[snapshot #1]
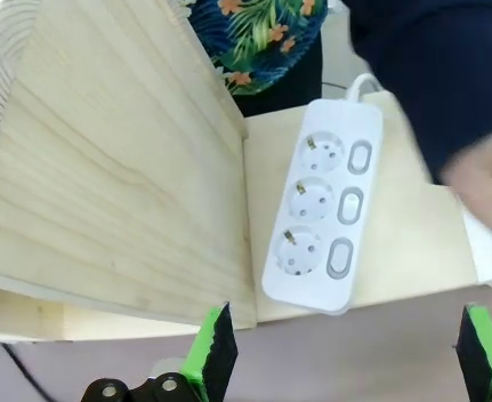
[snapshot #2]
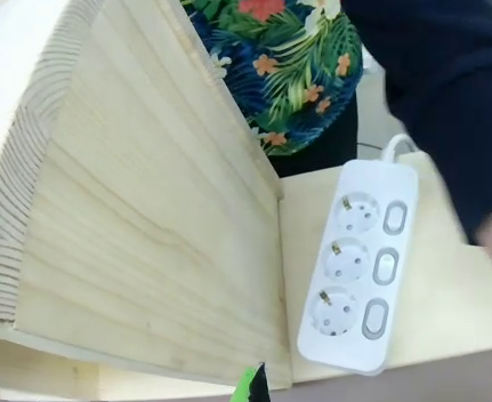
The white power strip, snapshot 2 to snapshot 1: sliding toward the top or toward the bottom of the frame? toward the top
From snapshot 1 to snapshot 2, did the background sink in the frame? yes
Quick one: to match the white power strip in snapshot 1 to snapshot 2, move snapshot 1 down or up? down
